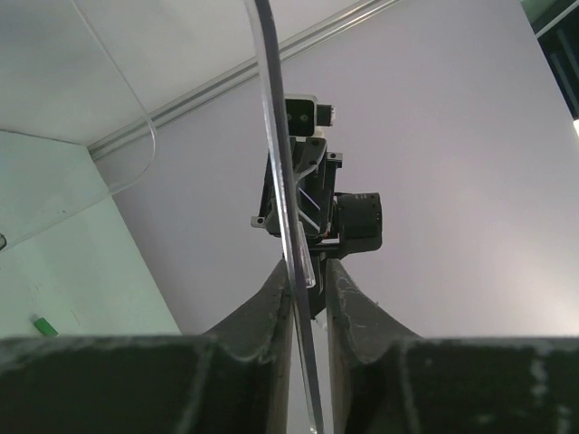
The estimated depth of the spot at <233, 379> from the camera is 4.5 cm.
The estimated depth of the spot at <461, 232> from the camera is 79.2 cm.
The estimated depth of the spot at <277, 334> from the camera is 7.8 cm.
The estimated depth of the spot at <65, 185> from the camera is 71.1 cm.
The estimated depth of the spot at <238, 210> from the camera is 85.1 cm.
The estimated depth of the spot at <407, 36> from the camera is 78.0 cm.
